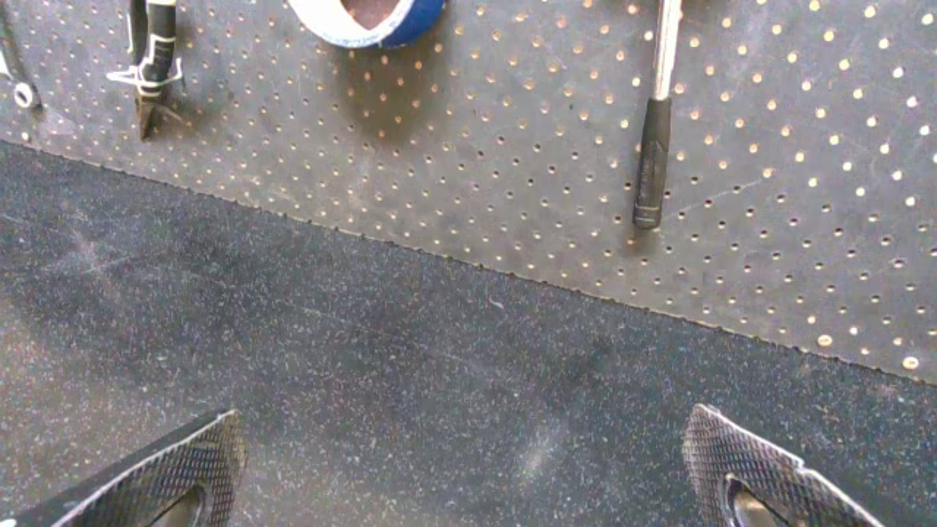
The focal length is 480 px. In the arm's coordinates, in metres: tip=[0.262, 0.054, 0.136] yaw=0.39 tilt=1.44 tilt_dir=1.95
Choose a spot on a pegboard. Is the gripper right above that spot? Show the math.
Pegboard: pixel (447, 145)
Where the gripper would land: below the picture
Offset right in the picture ≈ -0.014 m
Offset up in the picture ≈ 0.268 m
Picture right, in the arm's axes = (cos(yaw), sin(yaw)) = (cos(0.39), sin(0.39)) = (0.925, 0.380)
Picture up, in the arm's axes = (-sin(yaw), cos(yaw)) = (-0.380, 0.925)
Move = offset right * picture right + offset up * picture up = -0.014 * (0.925, 0.380) + 0.268 * (-0.380, 0.925) = (-0.115, 0.243) m
Target = tip + move = (0.262, 0.054) + (-0.115, 0.243) = (0.147, 0.297) m
Length of the move = sqrt((-0.115)^2 + 0.243^2) = 0.269 m
Lined up (within 0.02 m)? 0.269 >= 0.02, so no
